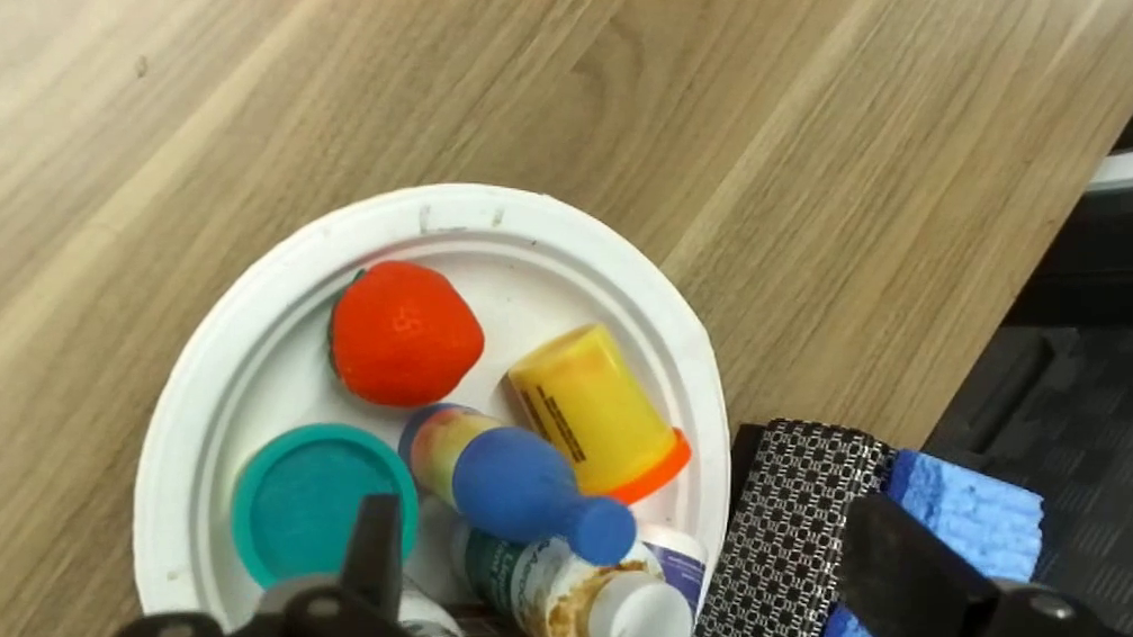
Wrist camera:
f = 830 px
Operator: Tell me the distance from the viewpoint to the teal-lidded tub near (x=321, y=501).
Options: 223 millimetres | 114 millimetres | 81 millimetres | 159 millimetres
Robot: 223 millimetres
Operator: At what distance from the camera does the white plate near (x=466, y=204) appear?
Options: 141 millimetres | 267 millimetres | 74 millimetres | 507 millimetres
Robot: 267 millimetres
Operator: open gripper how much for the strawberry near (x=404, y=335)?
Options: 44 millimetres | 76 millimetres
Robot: 44 millimetres
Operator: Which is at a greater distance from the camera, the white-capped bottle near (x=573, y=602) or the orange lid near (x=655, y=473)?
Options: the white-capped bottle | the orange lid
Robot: the orange lid
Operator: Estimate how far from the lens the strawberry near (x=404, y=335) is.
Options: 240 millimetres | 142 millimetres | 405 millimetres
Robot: 240 millimetres
